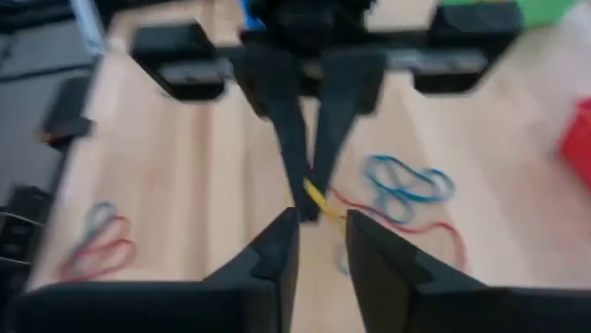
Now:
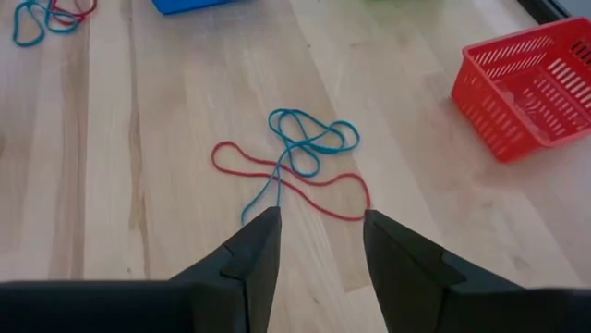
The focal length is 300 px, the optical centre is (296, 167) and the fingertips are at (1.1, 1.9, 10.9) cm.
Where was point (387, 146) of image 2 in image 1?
[482, 198]
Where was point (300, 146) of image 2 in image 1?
[393, 193]
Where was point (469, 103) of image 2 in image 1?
[580, 157]
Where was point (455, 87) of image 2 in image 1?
[563, 139]
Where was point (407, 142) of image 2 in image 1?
[505, 195]
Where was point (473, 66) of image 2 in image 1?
[585, 119]
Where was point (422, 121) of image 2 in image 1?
[522, 173]
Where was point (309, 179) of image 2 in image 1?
[401, 226]
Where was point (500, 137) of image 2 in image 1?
out of view
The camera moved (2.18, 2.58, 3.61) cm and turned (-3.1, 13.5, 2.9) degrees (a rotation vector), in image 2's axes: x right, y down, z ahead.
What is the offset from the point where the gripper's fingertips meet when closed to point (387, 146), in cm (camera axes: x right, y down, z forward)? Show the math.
Same point in image 1: (482, 198)
Lens distortion: small
Without the rotation = (482, 198) rotated by (3.1, -13.5, -2.9) degrees = (396, 172)
Shift in y = 172 - 146 = 26 px
Pixels from centre = 172 - 167 = 5 px
Depth = (focal length * move down - pixels from centre * move ahead) / shift = (300 * 2.58 - 5 * 3.61) / 26 = (774 - 18.05) / 26 = 755.95 / 26 = 29.1 cm
Right of the camera = (x - centre x) * depth / focal length = (387 - 296) * 29.1 / 300 = 8.8 cm
Down from the camera = (y - centre y) * depth / focal length = (146 - 167) * 29.1 / 300 = -2.0 cm
Offset = (right, down, depth) - fingertips = (8.8, -2.0, 29.1) - (1.1, 1.9, 10.9) = (7.7, -3.9, 18.2) cm
Between the fingers? no
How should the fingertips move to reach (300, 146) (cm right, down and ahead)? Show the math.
Same point in image 1: (393, 193)
Lens distortion: small
Without the rotation = (393, 193) rotated by (3.1, -13.5, -2.9) degrees = (320, 173)
Shift in y = 173 - 146 = 27 px
Pixels from centre = 173 - 167 = 6 px
Depth = (focal length * move down - pixels from centre * move ahead) / shift = (300 * 2.58 - 6 * 3.61) / 27 = (774 - 21.66) / 27 = 752.34 / 27 = 27.9 cm
Right of the camera = (x - centre x) * depth / focal length = (300 - 296) * 27.9 / 300 = 0.4 cm
Down from the camera = (y - centre y) * depth / focal length = (146 - 167) * 27.9 / 300 = -2.0 cm
Offset = (right, down, depth) - fingertips = (0.4, -2.0, 27.9) - (1.1, 1.9, 10.9) = (-0.7, -3.9, 17.0) cm
Between the fingers? no
